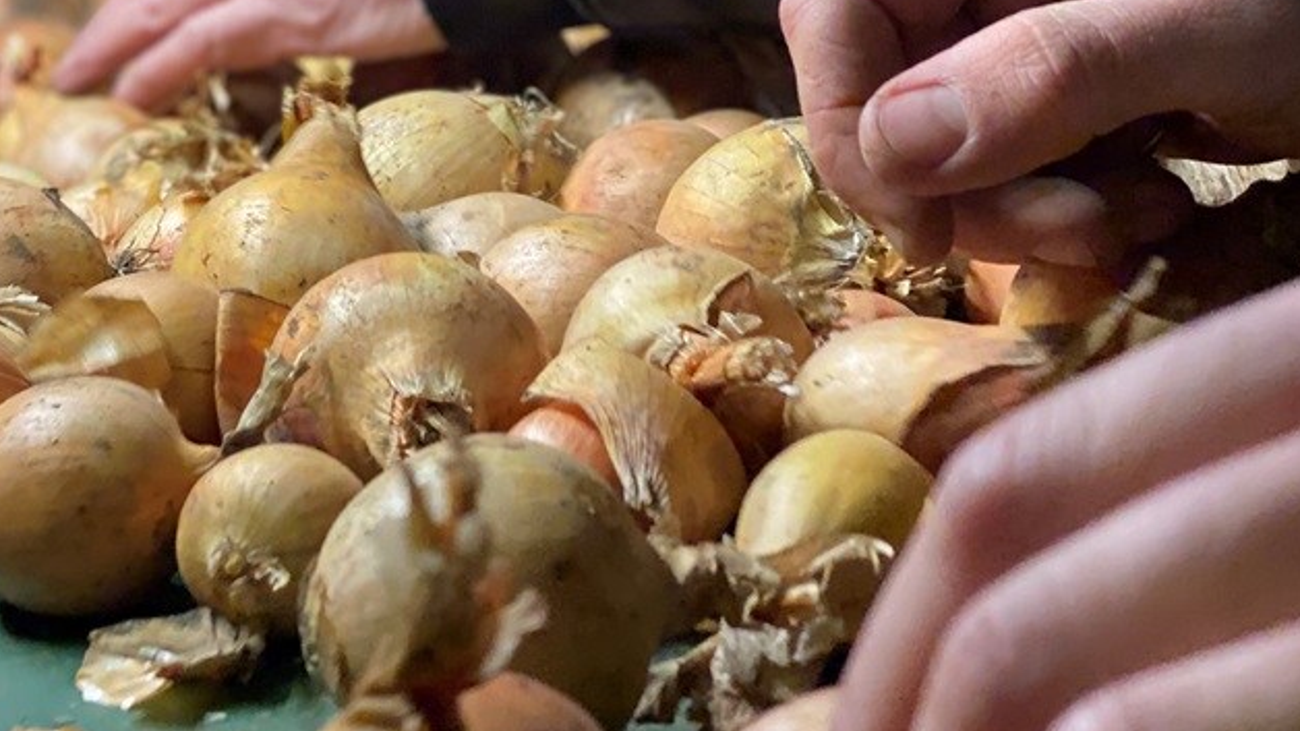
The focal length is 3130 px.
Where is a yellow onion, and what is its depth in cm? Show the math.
Pixel: (530, 551)
Edges: (319, 556), (675, 589)
Size in the image = sqrt((675 - 319)^2 + (589 - 556)^2) = 358 px
Real size: about 6.5 cm
Depth = focal length * real size / size in the image = 3130 * 6.5 / 358 = 56.8 cm
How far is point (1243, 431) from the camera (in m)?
0.500
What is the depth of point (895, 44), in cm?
63.6
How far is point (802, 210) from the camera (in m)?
0.700
